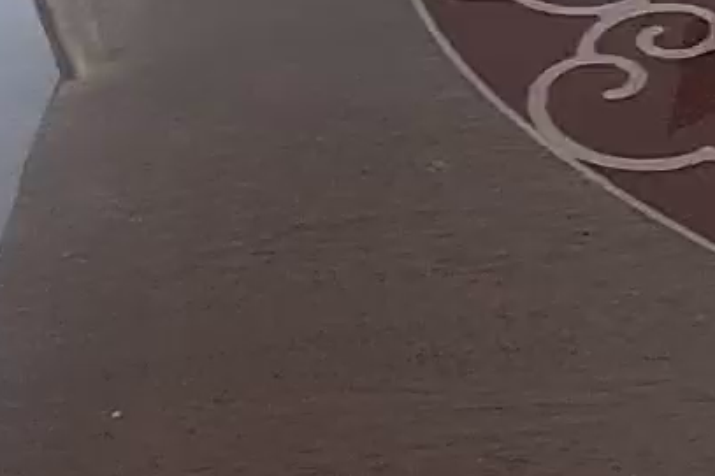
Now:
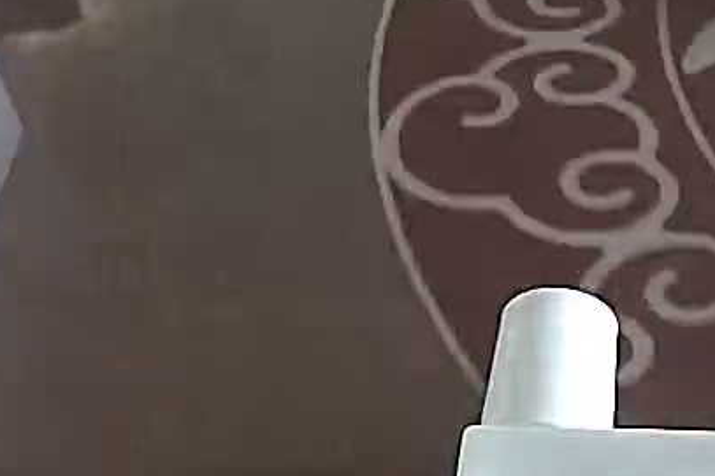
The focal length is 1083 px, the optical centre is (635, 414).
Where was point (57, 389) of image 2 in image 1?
[131, 146]
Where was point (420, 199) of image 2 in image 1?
out of view
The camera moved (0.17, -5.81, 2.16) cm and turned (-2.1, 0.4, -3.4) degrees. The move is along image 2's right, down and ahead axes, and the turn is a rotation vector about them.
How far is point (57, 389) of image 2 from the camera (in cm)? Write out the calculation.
In image 1: (131, 146)
Lens distortion: too large to triangulate
Estimated depth ≈ 15.7 cm
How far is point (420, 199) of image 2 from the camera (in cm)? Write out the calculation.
In image 1: out of view, so can't triangulate
Estimated depth ≈ 18.1 cm
